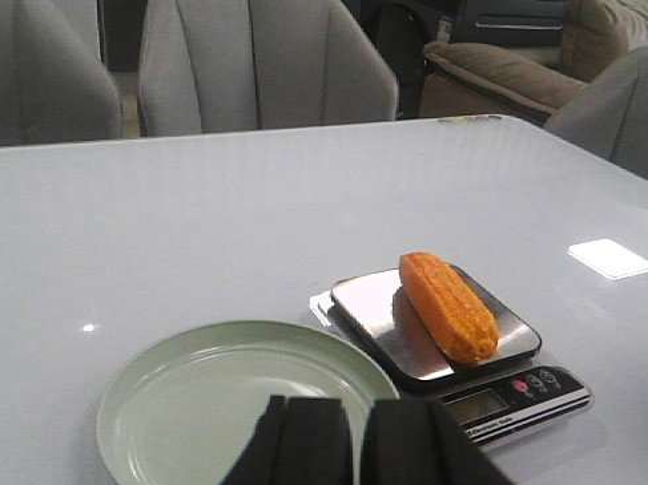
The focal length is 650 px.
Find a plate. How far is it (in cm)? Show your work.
Location: (149, 366)
Edge pixels: (107, 470), (364, 355)
Size in the image = √((364 - 107)² + (470 - 355)²) = 282 px
True size ≈ 19.4 cm
Distance = focal length × true size / size in the image = 650 × 19.4 / 282 = 44.7 cm
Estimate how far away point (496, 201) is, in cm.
84.7
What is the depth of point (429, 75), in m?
1.999
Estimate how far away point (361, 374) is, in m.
0.488
